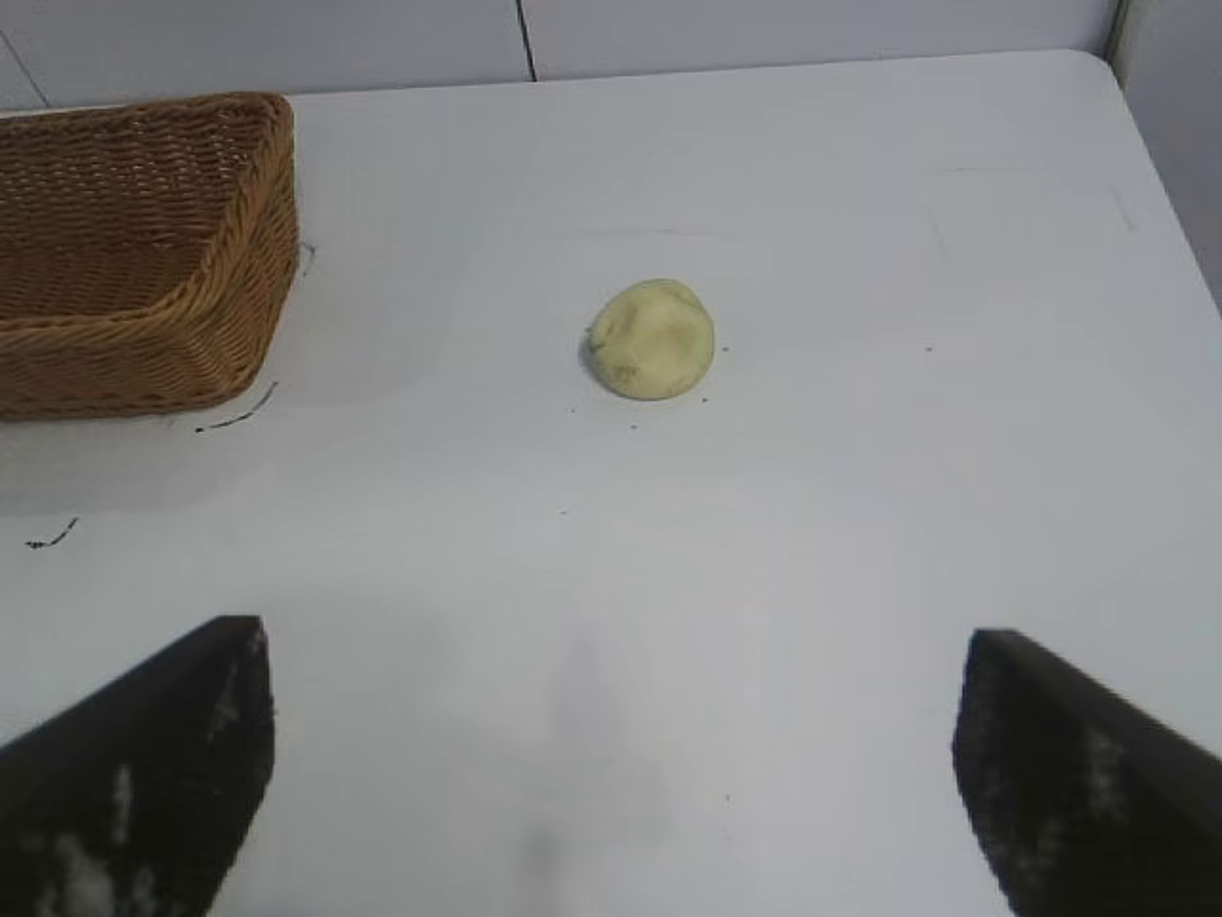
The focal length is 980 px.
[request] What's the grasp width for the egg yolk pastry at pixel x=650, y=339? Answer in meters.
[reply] 0.067
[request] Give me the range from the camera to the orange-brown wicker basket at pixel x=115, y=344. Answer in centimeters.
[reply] 44.6
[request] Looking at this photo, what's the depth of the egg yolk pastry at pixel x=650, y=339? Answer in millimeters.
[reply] 480
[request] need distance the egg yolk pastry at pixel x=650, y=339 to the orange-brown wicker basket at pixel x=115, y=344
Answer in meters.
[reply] 0.245
